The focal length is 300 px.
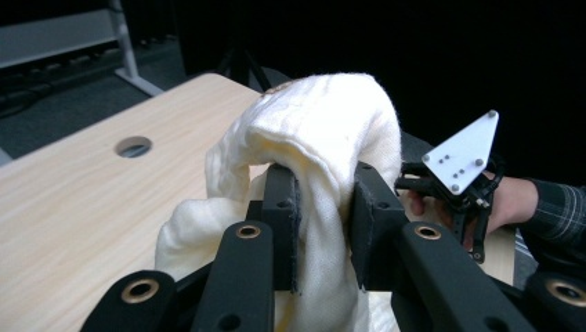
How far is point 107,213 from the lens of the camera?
35.1 cm

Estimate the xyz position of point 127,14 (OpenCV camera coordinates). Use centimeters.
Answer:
(-107.2, -98.4, 193.0)

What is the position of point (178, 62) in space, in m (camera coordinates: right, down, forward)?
(-0.768, -0.694, 2.010)

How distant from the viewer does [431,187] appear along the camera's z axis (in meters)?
0.363

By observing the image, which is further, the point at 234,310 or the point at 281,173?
the point at 281,173

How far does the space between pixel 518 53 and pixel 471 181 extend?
518 mm

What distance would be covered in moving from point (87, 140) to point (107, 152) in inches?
1.69

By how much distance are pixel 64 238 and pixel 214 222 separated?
289 mm

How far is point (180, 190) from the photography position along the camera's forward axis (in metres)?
0.392

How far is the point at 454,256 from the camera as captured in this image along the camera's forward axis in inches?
2.46

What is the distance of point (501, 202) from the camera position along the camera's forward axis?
1.116 ft

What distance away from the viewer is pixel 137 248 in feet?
1.069

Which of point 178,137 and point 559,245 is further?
point 178,137

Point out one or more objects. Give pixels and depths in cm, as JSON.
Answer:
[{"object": "cream cloth", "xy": [325, 139], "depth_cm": 9.3}]

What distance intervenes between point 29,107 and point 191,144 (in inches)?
63.03

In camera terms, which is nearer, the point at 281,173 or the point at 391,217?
the point at 391,217

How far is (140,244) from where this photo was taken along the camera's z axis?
0.330 metres

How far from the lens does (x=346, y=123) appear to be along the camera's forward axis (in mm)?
98
